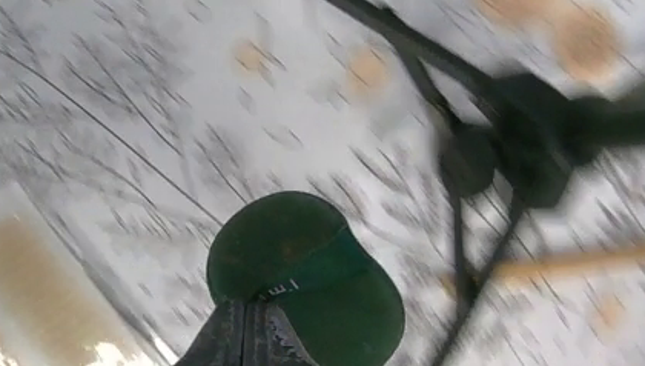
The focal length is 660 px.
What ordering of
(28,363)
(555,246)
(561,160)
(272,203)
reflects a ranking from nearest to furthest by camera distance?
(272,203)
(561,160)
(28,363)
(555,246)

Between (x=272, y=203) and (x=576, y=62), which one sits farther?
(x=576, y=62)

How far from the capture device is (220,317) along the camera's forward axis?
0.12m

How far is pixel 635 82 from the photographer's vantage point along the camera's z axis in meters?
0.27

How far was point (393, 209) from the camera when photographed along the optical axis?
9.51 inches

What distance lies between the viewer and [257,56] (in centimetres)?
22.5

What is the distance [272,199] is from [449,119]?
11.2cm

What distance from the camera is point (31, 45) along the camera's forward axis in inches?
8.00

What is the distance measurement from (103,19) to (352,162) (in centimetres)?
9.6

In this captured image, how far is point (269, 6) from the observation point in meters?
0.23

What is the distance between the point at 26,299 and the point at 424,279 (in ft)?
0.46

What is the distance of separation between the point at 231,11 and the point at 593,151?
0.12 metres

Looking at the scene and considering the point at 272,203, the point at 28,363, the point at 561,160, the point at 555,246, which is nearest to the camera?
the point at 272,203

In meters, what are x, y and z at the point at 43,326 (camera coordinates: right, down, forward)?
(-0.090, 0.046, 0.204)

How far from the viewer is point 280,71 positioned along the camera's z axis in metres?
0.23

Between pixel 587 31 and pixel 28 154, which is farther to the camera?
pixel 587 31

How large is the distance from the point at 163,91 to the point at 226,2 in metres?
0.04

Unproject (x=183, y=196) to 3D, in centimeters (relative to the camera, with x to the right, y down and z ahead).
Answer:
(-4.7, 0.4, 21.8)

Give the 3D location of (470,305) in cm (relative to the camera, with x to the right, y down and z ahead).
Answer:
(4.6, 3.8, 21.0)

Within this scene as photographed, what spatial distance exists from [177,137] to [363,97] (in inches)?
2.63

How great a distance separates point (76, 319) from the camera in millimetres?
207

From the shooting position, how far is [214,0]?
221 millimetres

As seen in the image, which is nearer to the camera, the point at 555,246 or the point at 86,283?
the point at 86,283
